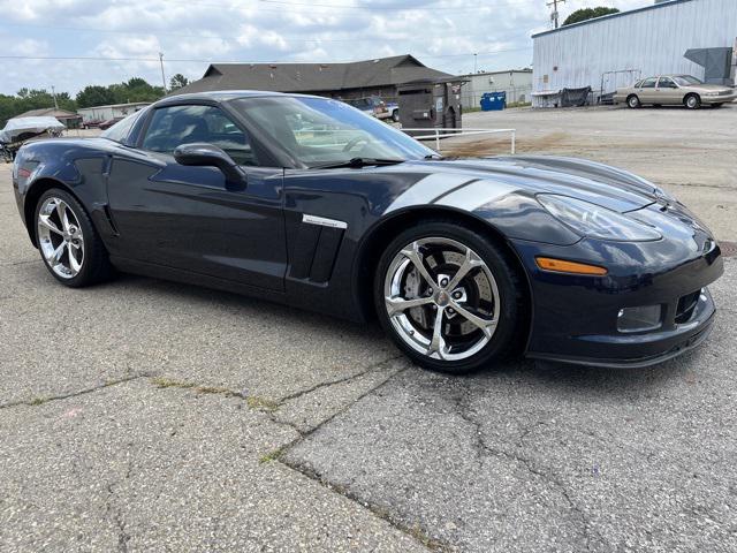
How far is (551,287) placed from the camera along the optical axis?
98.8 inches

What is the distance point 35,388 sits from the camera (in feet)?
9.46

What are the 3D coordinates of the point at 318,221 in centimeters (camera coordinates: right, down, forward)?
(-25, -27, 308)

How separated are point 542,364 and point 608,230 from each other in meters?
0.66

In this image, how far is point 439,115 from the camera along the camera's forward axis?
1730cm

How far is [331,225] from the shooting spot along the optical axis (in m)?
3.04

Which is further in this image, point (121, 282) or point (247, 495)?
point (121, 282)

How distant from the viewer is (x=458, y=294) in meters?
2.79

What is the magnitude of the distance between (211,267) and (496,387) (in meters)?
1.79

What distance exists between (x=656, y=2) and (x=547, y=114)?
43.4 ft

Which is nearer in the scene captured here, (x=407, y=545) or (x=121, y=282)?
(x=407, y=545)

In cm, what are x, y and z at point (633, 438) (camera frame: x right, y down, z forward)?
(99, 60, 230)

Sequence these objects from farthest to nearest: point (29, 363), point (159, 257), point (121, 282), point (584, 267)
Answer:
1. point (121, 282)
2. point (159, 257)
3. point (29, 363)
4. point (584, 267)

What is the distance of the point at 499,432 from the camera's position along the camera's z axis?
2.37m

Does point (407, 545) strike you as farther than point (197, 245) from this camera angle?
No

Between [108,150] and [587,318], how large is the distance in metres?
3.21

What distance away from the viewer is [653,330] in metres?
2.55

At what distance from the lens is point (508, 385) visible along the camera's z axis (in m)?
2.75

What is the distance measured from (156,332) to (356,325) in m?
1.16

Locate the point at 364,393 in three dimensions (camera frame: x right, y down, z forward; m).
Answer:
(-0.02, 0.52, 2.73)

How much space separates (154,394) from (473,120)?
3110cm

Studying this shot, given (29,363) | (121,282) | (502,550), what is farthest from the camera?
(121,282)

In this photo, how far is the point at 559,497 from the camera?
1983mm
